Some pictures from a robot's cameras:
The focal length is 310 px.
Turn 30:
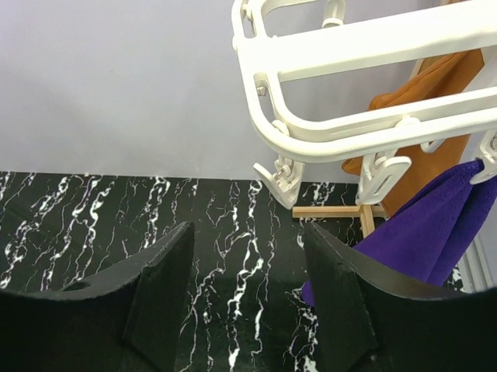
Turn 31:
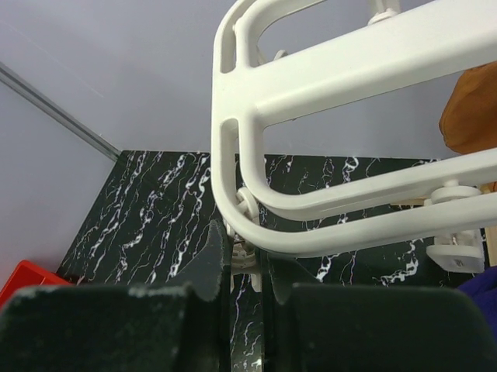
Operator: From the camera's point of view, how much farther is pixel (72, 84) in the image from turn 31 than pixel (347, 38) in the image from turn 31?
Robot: 57.7 centimetres.
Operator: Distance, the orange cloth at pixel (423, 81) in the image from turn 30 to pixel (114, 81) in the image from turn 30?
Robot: 40.9 centimetres.
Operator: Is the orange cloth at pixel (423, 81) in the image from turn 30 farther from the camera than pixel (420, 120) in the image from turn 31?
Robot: No.
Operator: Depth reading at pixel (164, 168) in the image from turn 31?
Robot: 84.8 centimetres.
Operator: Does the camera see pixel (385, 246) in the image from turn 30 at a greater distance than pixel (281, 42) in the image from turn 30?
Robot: Yes.
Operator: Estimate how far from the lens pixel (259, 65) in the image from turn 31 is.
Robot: 13.5 centimetres.
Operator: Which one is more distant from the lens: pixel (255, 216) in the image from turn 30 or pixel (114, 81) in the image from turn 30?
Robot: Pixel (255, 216) in the image from turn 30.
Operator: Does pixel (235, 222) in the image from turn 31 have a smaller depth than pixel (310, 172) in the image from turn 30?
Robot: Yes.
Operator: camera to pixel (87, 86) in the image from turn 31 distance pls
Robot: 67.4 centimetres.
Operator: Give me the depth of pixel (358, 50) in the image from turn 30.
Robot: 15.8 centimetres.
